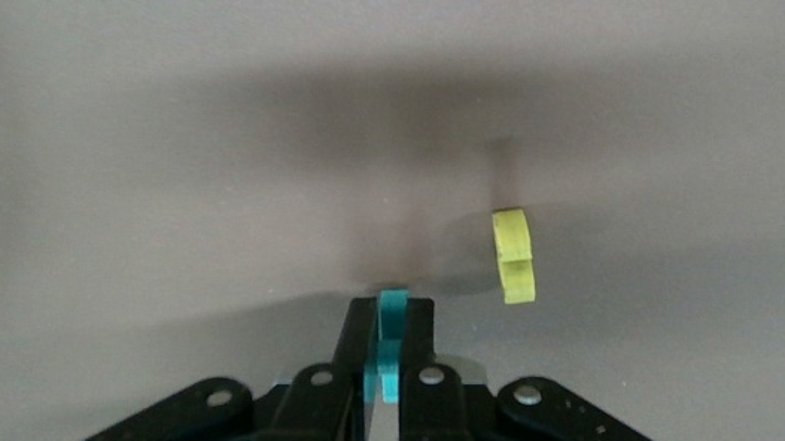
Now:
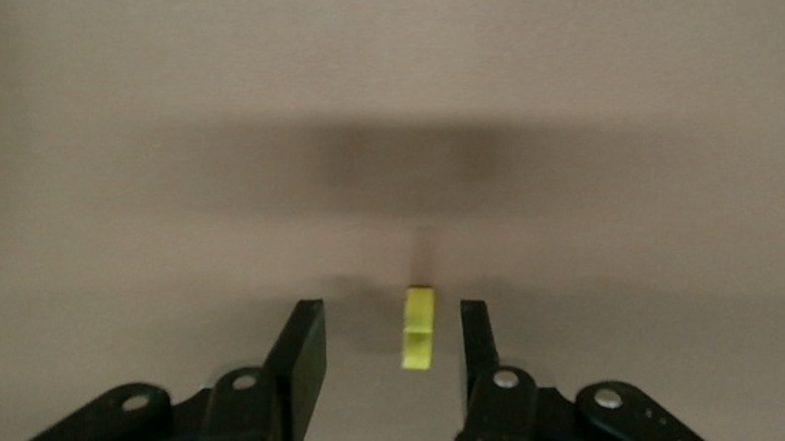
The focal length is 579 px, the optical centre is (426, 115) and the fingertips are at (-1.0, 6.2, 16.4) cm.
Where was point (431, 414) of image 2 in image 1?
[540, 352]
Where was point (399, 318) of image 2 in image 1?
[490, 248]
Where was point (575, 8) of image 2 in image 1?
out of view
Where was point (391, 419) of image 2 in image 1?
[498, 363]
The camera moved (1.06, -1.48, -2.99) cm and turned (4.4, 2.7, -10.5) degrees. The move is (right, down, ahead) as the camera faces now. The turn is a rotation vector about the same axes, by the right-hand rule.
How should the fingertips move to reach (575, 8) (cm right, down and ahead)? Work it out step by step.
Same point in image 1: out of view, so can't triangulate
Depth by eye: about 17.6 cm
Right of the camera = (x - centre x) * depth / focal length = (575 - 426) * 17.6 / 579 = 4.5 cm
Down from the camera = (y - centre y) * depth / focal length = (8 - 115) * 17.6 / 579 = -3.3 cm
Offset = (right, down, depth) - fingertips = (4.5, -3.3, 17.6) - (-1.0, 6.2, 16.4) = (5.5, -9.5, 1.2) cm
Is that point where the fingertips would close? no
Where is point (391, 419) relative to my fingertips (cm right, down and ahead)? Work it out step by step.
Same point in image 1: (498, 363)
Lens distortion: small
Without the rotation = (498, 363) rotated by (-4.4, -2.7, 10.5) degrees = (421, 423)
Parallax in x = 421 - 391 = 30 px
Pixels from centre = 421 - 426 = -5 px
Depth = (focal length * move right - pixels from centre * move ahead) / parallax = (579 * 1.06 - (-5) * (-2.99)) / 30 = (613.74 - 14.95) / 30 = 598.79 / 30 = 20.0 cm
Right of the camera = (x - centre x) * depth / focal length = (391 - 426) * 20.0 / 579 = -1.2 cm
Down from the camera = (y - centre y) * depth / focal length = (419 - 115) * 20.0 / 579 = 10.5 cm
Offset = (right, down, depth) - fingertips = (-1.2, 10.5, 20.0) - (-1.0, 6.2, 16.4) = (-0.2, 4.3, 3.6) cm
Is that point where the fingertips would close? no
